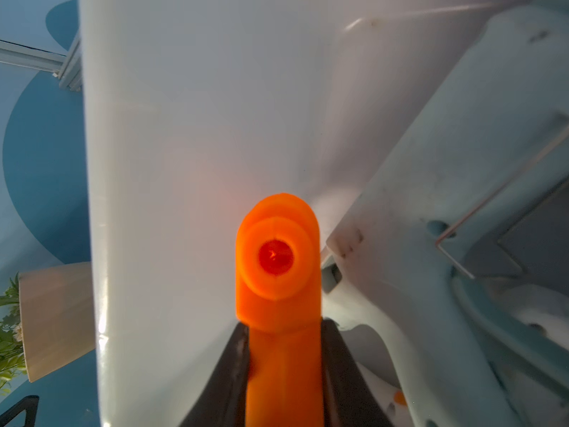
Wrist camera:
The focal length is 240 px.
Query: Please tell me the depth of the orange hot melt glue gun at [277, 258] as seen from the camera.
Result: The depth is 0.074 m.
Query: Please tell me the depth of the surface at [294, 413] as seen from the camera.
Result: The depth is 0.064 m.
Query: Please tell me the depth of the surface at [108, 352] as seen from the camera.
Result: The depth is 0.129 m.
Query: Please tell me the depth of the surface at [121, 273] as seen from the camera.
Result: The depth is 0.114 m.
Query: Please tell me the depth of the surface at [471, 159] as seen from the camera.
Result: The depth is 0.069 m.
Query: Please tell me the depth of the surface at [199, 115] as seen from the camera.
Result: The depth is 0.104 m.
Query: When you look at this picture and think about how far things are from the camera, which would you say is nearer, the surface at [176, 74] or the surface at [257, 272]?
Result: The closer one is the surface at [257, 272].
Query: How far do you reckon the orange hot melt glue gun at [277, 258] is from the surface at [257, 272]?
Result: Around 0.007 m.
